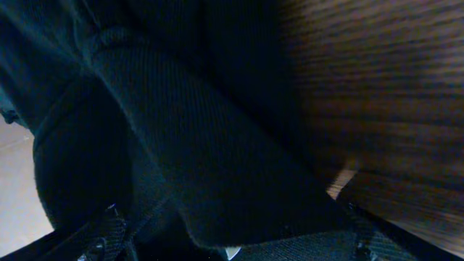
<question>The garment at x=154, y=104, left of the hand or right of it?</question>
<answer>Left</answer>
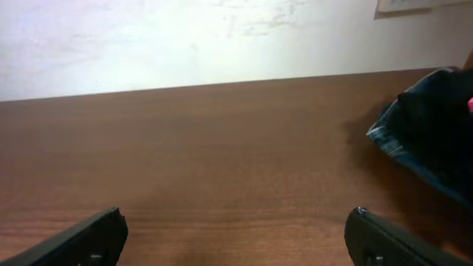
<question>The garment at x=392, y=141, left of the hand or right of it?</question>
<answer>Right</answer>
